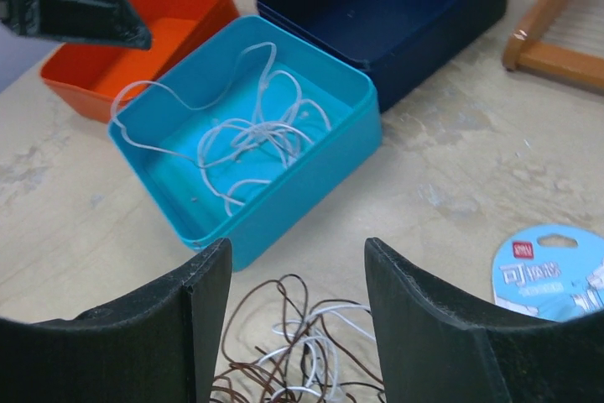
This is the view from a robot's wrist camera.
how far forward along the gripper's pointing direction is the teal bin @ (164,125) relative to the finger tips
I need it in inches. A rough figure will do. Approx. 9 inches.
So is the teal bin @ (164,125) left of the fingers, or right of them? Left.
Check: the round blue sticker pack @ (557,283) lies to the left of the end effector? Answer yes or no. No.
